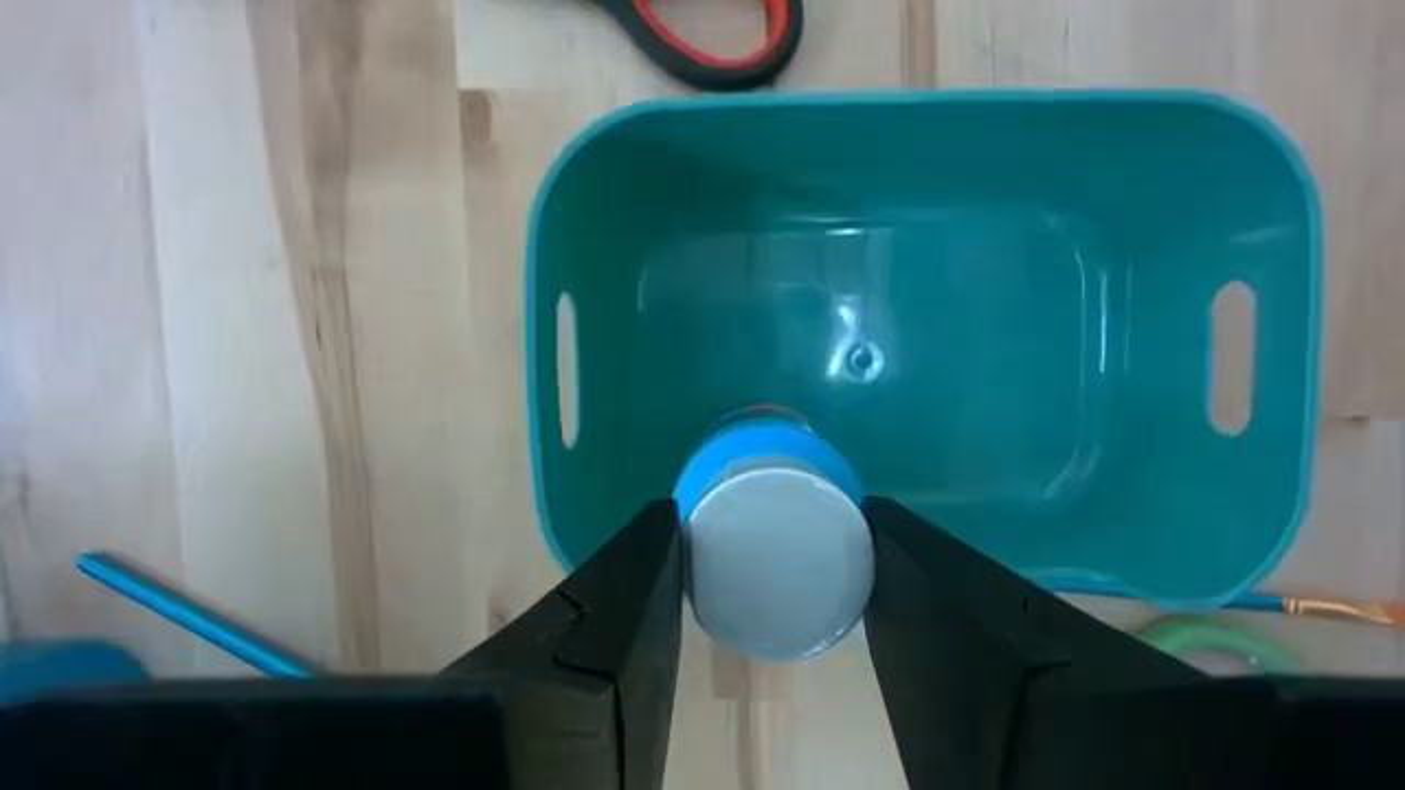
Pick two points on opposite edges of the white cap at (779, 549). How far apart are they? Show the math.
Real span ≈ 2.6 cm
Opposite edges: (773, 465), (787, 658)
Apparent span = √((787 - 773)² + (658 - 465)²) = 194 px
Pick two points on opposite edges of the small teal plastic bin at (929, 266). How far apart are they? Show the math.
Real span ≈ 15.6 cm
Opposite edges: (527, 348), (1316, 348)
Apparent span = 1316 - 527 = 789 px
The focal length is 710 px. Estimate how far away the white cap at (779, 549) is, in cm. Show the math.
Distance = focal length × real span / apparent span = 710 × 2.6 / 194 = 9.5 cm
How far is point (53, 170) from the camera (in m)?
0.20
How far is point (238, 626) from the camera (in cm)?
20.5
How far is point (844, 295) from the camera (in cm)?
19.4
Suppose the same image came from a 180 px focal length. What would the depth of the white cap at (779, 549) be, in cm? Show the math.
Distance = focal length × real span / apparent span = 180 × 2.6 / 194 = 2.4 cm
